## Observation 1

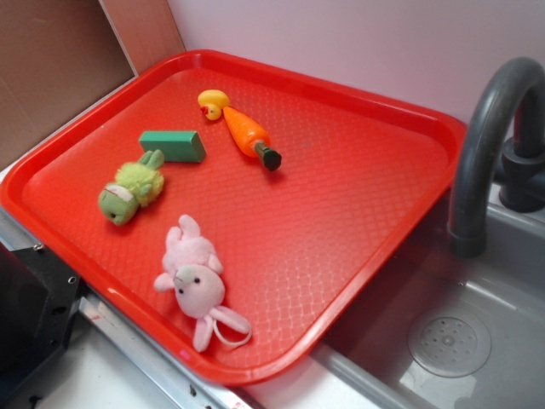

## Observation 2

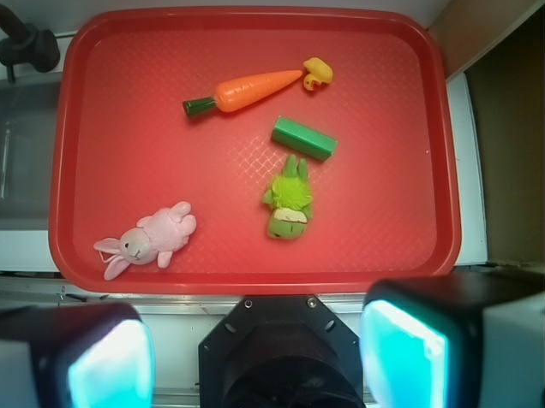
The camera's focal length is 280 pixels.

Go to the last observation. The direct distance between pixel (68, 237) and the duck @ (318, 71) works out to 302 mm.
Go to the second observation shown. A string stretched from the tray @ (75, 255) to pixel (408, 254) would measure 339 mm.
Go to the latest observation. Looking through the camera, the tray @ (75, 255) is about 263 mm away.
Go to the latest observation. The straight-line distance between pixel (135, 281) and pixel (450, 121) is 359 mm.
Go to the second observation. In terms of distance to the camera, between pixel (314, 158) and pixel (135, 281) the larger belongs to pixel (314, 158).
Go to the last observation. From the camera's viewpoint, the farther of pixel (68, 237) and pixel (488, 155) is pixel (488, 155).
